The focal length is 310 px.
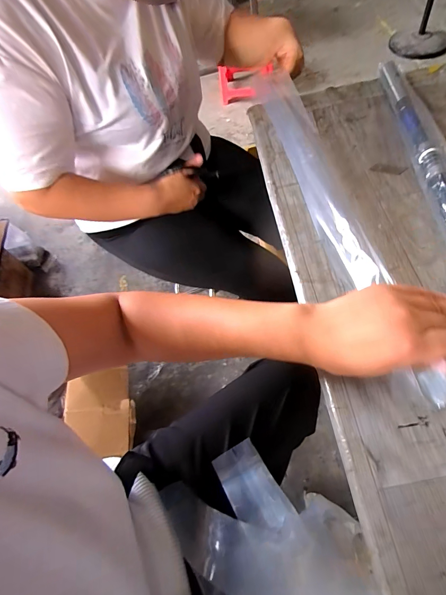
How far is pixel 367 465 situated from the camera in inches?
9.74

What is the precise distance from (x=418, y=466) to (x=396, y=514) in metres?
0.044

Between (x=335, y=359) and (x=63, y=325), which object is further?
(x=63, y=325)

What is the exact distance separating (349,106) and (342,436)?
1.680 feet

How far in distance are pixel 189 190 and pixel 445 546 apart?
0.633m

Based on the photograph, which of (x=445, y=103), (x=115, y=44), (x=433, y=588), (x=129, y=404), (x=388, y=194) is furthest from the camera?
(x=129, y=404)

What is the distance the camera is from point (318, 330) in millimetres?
253

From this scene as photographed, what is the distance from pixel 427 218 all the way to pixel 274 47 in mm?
437

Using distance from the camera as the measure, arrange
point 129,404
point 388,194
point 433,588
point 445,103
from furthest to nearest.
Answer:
point 129,404 > point 445,103 > point 388,194 > point 433,588

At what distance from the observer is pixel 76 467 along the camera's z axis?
0.952 feet

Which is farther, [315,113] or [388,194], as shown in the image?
[315,113]

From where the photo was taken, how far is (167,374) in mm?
1158

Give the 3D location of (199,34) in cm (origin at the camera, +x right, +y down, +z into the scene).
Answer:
(-3.4, -50.7, 68.9)

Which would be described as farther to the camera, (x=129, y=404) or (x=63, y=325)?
(x=129, y=404)

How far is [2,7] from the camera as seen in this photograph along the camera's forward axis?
1.532 feet

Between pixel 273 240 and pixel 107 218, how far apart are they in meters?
0.372

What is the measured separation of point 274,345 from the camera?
0.269 meters

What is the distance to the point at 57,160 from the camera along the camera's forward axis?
1.850ft

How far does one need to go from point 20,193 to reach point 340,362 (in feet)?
1.879

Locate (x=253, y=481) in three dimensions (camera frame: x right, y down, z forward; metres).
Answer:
(0.046, 0.261, 0.408)

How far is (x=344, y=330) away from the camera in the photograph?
0.794 feet

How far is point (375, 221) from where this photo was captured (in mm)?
389

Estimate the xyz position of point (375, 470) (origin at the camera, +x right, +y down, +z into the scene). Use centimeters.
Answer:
(13.5, 15.4, 24.4)
